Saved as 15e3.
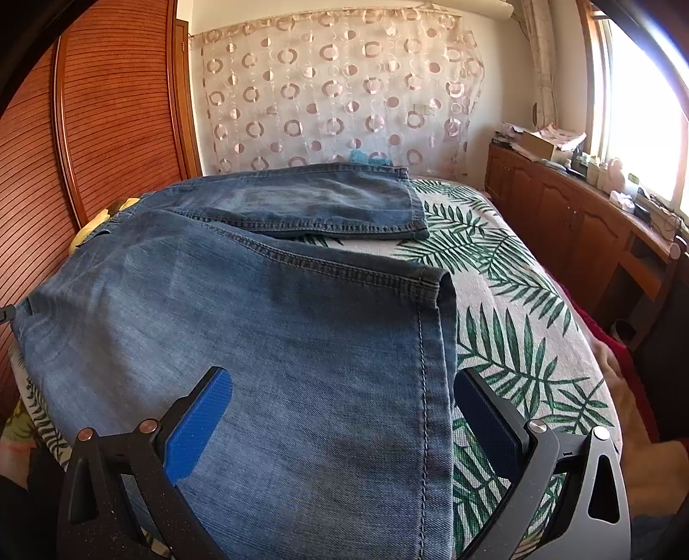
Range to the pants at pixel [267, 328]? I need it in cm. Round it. Depth: 14 centimetres.
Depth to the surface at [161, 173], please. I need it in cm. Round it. 94 centimetres from the camera.
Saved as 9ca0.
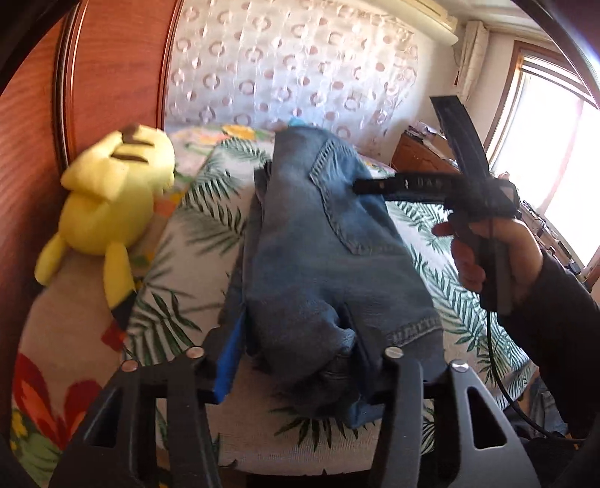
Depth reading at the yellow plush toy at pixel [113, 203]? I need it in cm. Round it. That's 31 centimetres.
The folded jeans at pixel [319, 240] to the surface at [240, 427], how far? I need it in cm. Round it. Around 12 centimetres, point to point.
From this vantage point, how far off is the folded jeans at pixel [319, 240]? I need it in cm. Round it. That's 14 centimetres.
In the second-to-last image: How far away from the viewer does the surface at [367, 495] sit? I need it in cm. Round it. It's about 7 centimetres away.
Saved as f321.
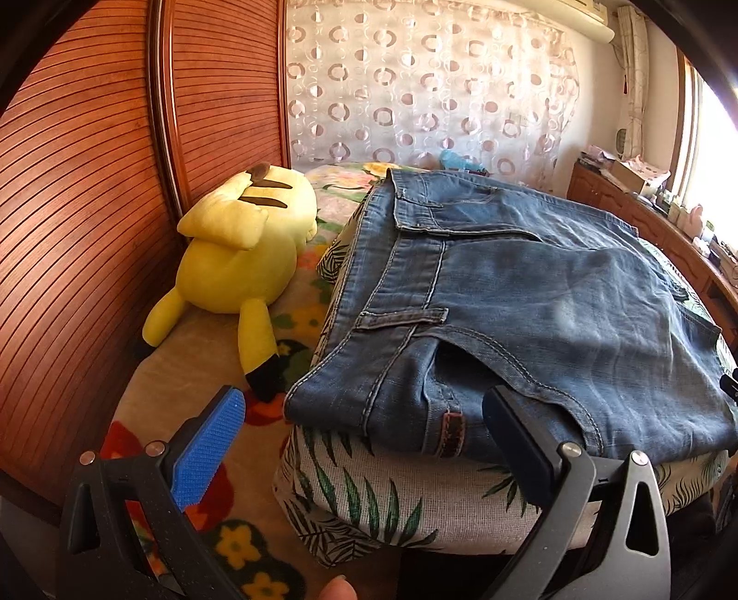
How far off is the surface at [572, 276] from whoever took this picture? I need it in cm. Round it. It's roughly 17 centimetres from the lens.
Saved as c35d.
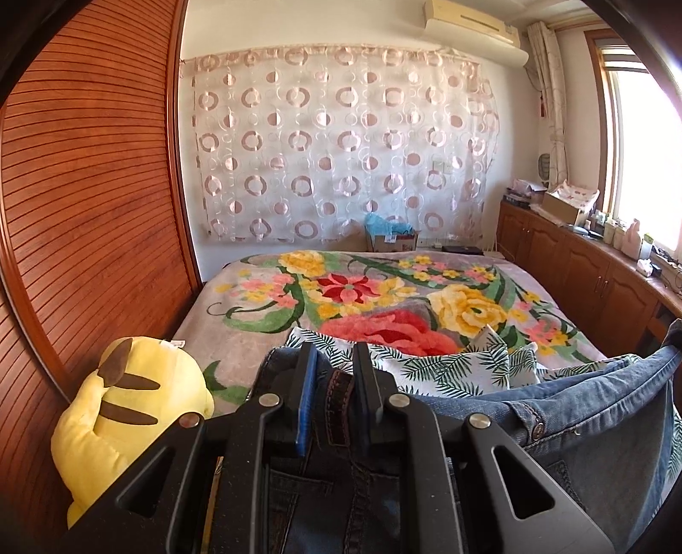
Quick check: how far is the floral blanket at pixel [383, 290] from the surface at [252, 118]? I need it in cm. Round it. Around 135 centimetres, point to point.
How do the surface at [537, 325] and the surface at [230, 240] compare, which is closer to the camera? The nearer one is the surface at [537, 325].
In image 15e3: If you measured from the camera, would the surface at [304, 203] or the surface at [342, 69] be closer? The surface at [304, 203] is nearer.
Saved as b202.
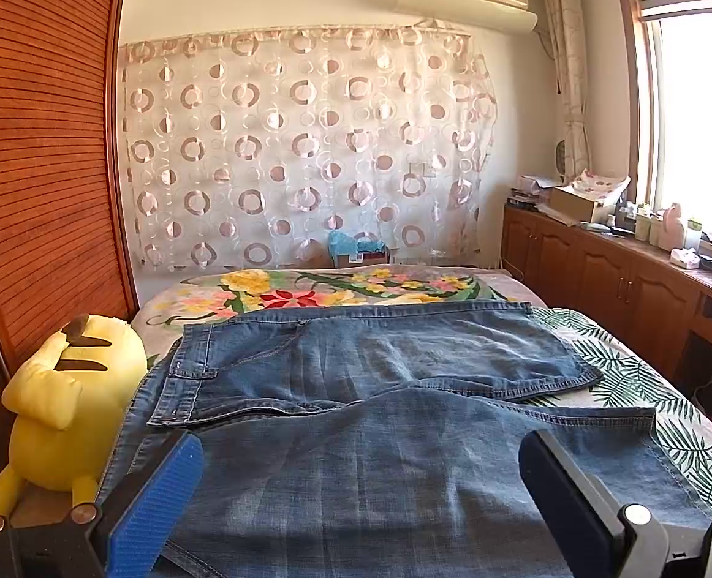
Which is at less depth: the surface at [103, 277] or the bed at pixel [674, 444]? The nearer one is the bed at pixel [674, 444].
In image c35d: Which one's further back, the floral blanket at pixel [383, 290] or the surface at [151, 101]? Probably the floral blanket at pixel [383, 290].
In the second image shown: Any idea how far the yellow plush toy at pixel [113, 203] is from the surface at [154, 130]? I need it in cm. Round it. Around 28 centimetres.
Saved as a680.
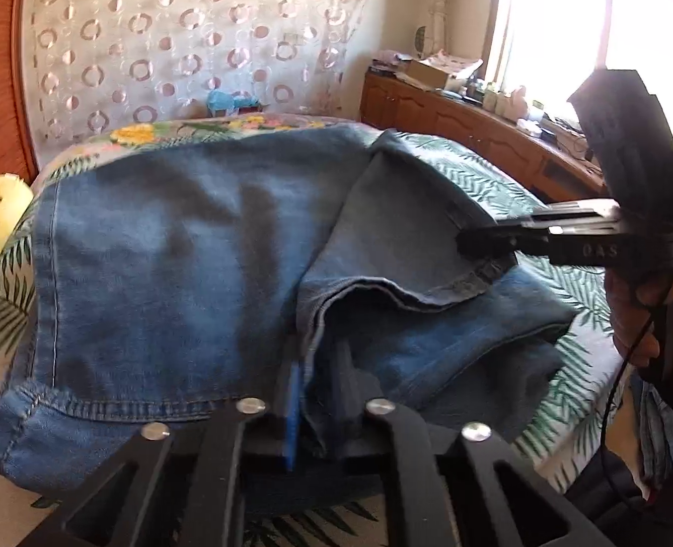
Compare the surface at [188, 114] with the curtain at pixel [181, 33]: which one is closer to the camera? Going with the curtain at pixel [181, 33].
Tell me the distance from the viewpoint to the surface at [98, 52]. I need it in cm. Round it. The camera is 101 centimetres from the surface at [98, 52].
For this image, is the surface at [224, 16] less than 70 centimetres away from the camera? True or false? False
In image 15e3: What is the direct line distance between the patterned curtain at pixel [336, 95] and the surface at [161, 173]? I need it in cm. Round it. About 130 centimetres apart.
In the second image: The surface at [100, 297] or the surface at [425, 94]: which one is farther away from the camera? That would be the surface at [425, 94].
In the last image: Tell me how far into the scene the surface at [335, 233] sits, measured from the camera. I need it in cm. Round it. Depth: 16 centimetres.
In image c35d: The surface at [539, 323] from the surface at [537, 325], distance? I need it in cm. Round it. My estimate is 2 centimetres.
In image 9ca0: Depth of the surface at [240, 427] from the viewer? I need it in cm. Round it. Roughly 10 centimetres.
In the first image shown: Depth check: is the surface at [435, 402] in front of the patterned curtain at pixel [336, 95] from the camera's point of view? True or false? True
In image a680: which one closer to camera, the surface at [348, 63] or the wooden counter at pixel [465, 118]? Closer: the wooden counter at pixel [465, 118]
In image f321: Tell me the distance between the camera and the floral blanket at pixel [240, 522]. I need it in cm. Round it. I'd say 25 centimetres.
